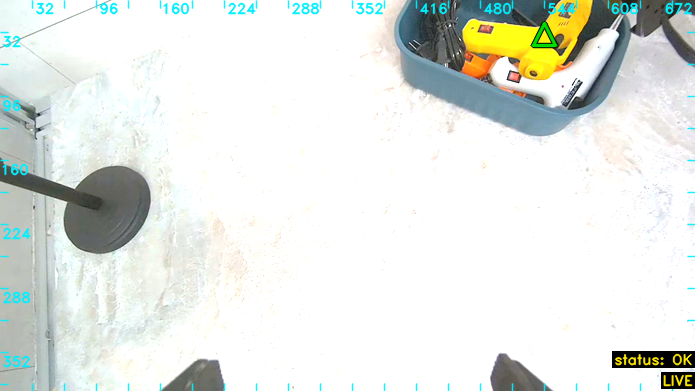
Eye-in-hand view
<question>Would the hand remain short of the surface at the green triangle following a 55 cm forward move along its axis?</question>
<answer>no</answer>
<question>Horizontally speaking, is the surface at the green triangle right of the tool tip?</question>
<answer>yes</answer>
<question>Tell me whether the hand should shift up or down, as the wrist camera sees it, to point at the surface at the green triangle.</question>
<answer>That's a move up.</answer>
